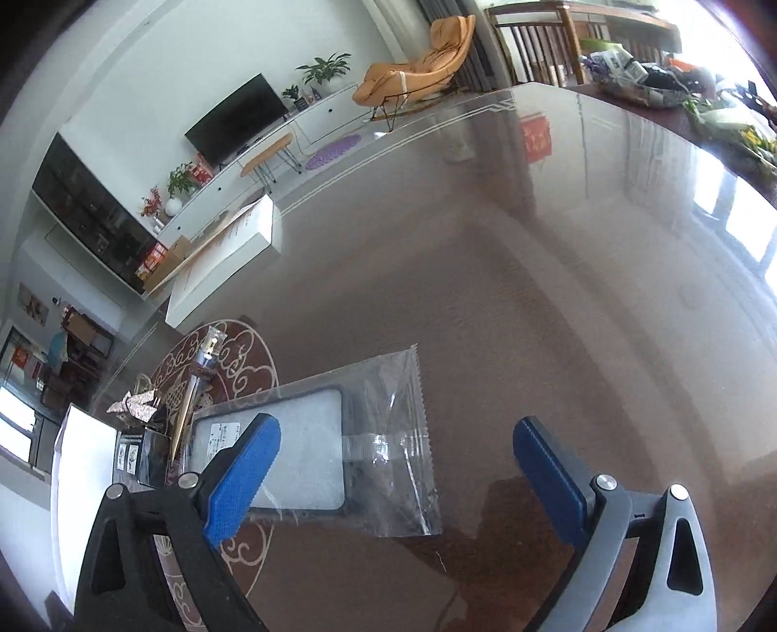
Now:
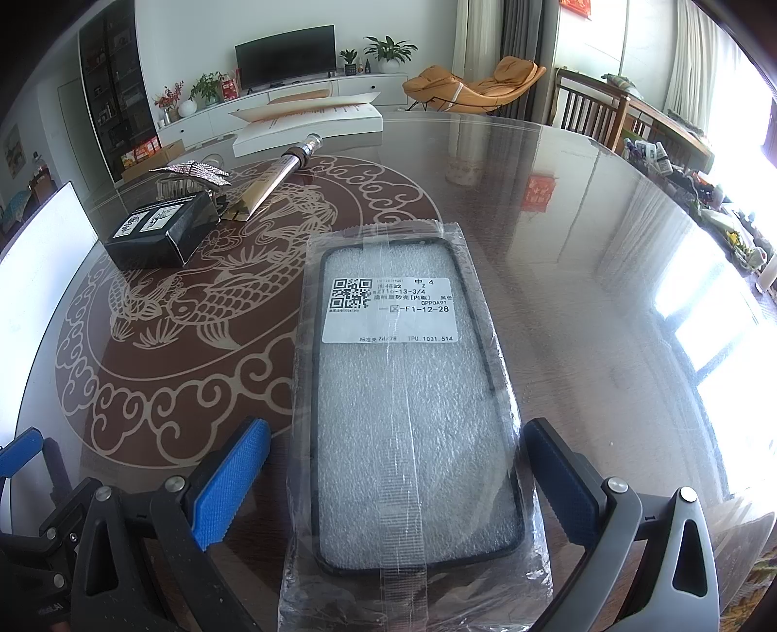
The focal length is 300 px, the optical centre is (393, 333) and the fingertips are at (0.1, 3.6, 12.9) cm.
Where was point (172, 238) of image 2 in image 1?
[144, 480]
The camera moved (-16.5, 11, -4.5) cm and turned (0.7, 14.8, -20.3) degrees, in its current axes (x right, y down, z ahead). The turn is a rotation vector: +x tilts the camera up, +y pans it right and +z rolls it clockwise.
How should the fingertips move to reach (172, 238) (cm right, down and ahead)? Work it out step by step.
Same point in image 1: (144, 480)
Lens distortion: too large to triangulate
Depth by eye ≈ 16.1 cm
Right of the camera ≈ -15.6 cm
Down from the camera ≈ -6.7 cm
Offset = (right, down, depth) − fingertips = (-15.6, -6.7, 16.1) − (0.1, 3.6, 12.9) = (-15.7, -10.3, 3.2) cm
Would closing now pinch that exact spot? no
